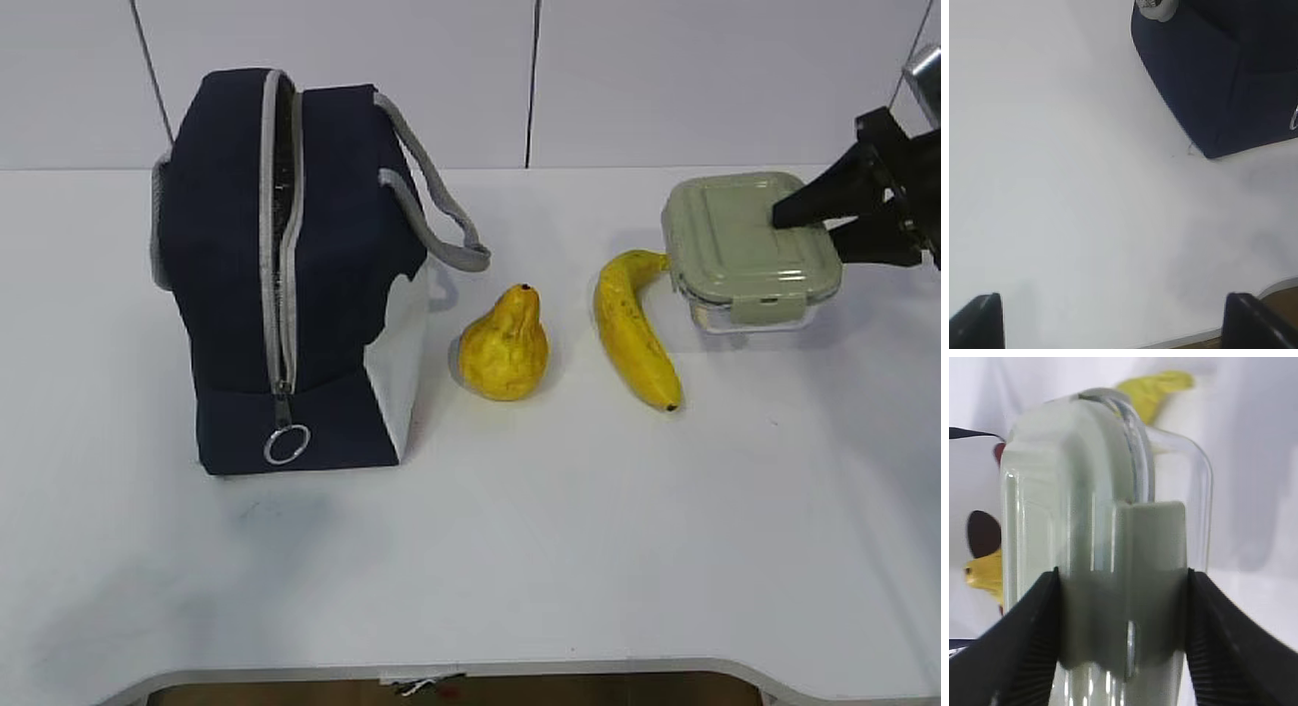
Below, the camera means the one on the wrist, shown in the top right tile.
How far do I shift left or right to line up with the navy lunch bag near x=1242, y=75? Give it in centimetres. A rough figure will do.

10 centimetres right.

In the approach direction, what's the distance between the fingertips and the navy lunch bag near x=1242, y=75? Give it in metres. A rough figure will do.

0.26 metres.

